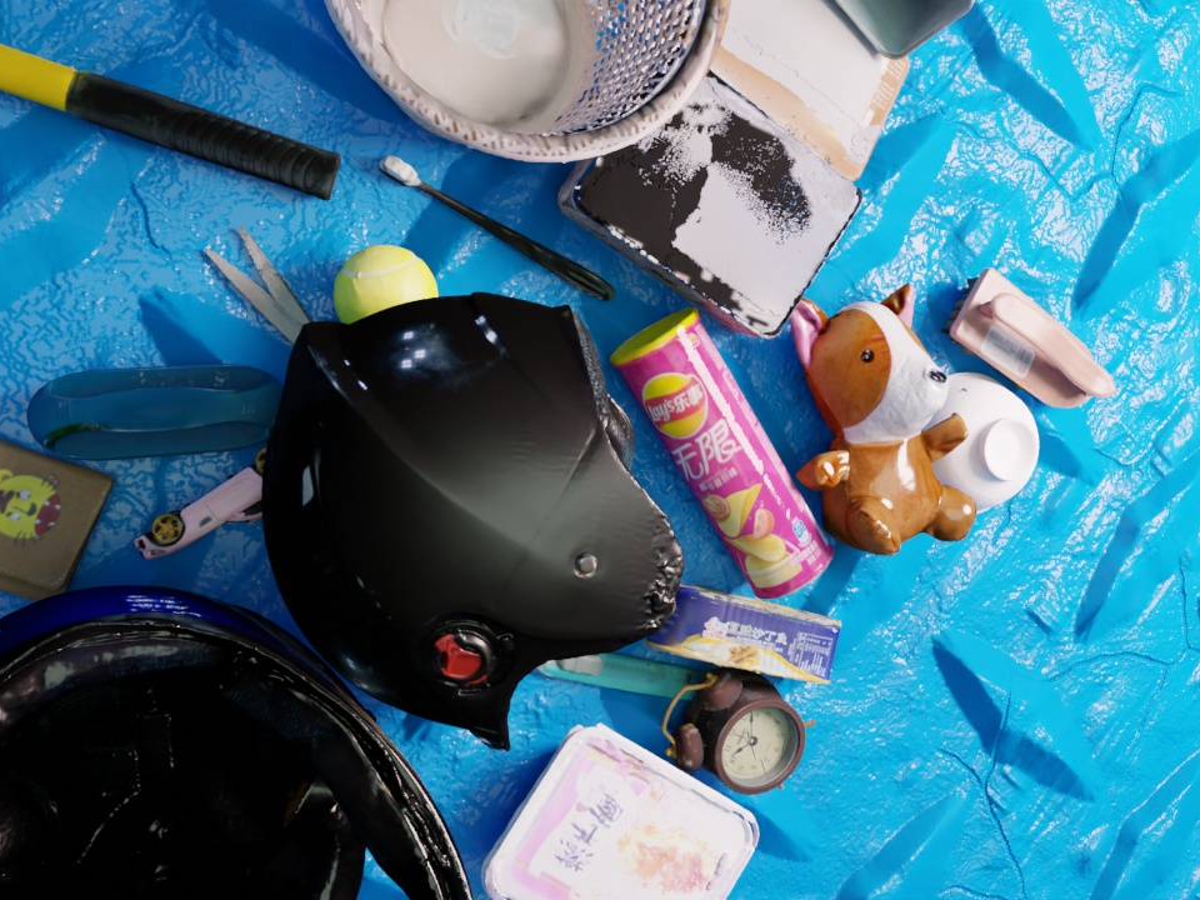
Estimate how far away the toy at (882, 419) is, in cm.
85.0
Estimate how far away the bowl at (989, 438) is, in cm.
91.5
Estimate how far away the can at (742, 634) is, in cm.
84.5
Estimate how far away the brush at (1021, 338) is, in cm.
92.0
